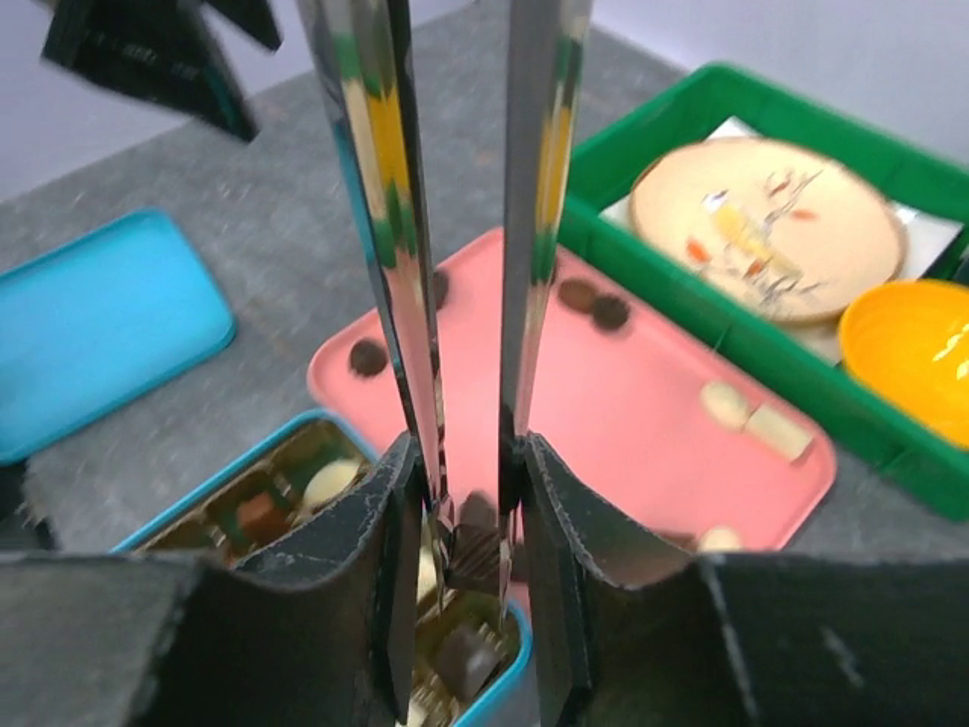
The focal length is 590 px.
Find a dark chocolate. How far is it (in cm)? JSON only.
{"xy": [368, 356], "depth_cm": 41.8}
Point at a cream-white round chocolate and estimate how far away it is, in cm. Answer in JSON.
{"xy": [721, 400], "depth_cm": 38.8}
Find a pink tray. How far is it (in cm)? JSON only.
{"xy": [616, 408], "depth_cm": 40.2}
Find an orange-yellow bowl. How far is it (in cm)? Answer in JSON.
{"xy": [903, 333], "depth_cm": 38.7}
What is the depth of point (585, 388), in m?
0.412
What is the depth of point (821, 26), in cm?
53.2
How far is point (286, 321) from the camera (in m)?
0.460
